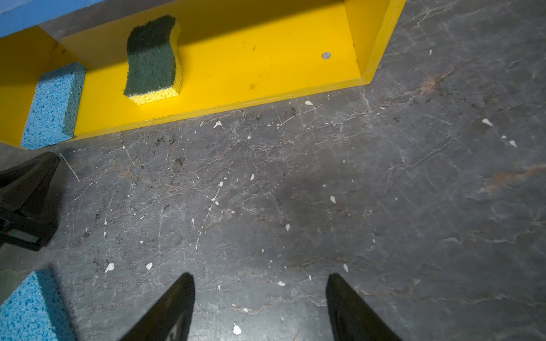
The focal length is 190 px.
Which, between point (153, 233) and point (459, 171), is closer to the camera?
point (459, 171)

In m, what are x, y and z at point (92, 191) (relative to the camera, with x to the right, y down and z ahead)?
(-0.242, 0.026, 0.242)

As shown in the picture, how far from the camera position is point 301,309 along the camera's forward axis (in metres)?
0.17

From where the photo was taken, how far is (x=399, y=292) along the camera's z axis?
0.16 m

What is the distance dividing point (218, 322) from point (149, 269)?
3.66 inches

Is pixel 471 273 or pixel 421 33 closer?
pixel 471 273

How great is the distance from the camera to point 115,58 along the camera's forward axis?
0.29 metres

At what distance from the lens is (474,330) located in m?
0.15

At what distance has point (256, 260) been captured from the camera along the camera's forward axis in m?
0.19

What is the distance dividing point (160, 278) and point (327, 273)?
0.17 meters

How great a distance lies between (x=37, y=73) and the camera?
11.75 inches

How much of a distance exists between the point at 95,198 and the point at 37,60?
271mm

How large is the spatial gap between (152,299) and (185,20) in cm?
34.6

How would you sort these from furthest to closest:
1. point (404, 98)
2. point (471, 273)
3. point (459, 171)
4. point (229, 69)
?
point (229, 69), point (404, 98), point (459, 171), point (471, 273)

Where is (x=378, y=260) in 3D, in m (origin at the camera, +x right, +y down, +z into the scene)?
(0.090, 0.073, 0.173)

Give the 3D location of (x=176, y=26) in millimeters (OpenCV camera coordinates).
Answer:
(-134, -188, 261)

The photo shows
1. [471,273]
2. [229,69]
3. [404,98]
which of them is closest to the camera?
[471,273]

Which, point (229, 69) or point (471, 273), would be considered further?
point (229, 69)

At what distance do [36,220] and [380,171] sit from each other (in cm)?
39.5

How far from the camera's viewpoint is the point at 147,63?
23.7cm

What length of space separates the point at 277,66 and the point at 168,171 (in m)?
0.18

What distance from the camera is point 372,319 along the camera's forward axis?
0.216 feet

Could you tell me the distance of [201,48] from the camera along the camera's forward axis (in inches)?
10.26
